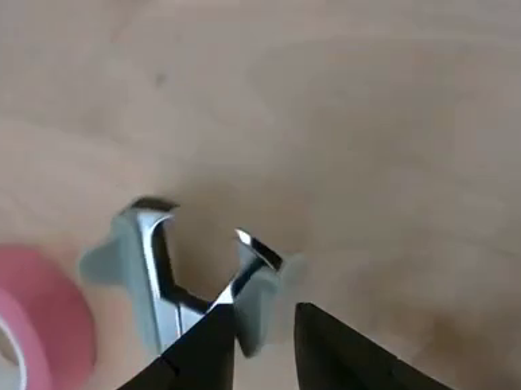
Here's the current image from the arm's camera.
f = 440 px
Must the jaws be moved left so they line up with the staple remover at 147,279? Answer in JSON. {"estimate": true}
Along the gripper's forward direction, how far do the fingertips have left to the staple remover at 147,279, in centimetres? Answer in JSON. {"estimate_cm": 2.4}
